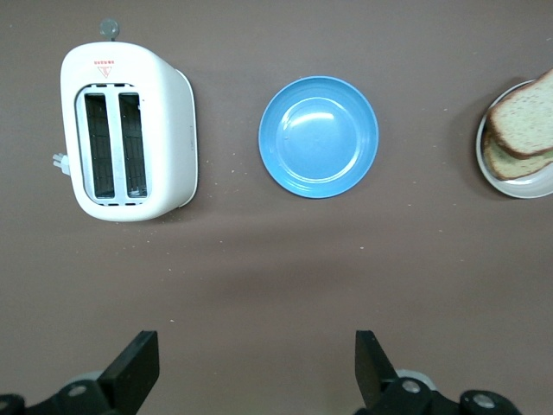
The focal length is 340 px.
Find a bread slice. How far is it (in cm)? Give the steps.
Pixel: (521, 120)
Edges: (520, 87), (520, 157)
Apparent size = 157 − 87 = 70 px
Actual size ≈ 11.0 cm
Depth = focal length × actual size ÷ apparent size = 340 × 11.0 ÷ 70 = 53.4 cm
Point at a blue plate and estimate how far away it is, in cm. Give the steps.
Pixel: (320, 125)
Edges: (275, 180), (361, 94)
Apparent size = √((361 − 275)² + (180 − 94)²) = 122 px
Actual size ≈ 19.7 cm
Depth = focal length × actual size ÷ apparent size = 340 × 19.7 ÷ 122 = 54.9 cm
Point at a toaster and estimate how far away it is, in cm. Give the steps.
Pixel: (130, 162)
Edges: (125, 43), (125, 220)
Apparent size = 220 − 43 = 177 px
Actual size ≈ 21.5 cm
Depth = focal length × actual size ÷ apparent size = 340 × 21.5 ÷ 177 = 41.3 cm
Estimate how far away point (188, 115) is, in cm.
51.2
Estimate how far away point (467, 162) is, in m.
0.590
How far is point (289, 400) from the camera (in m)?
0.662
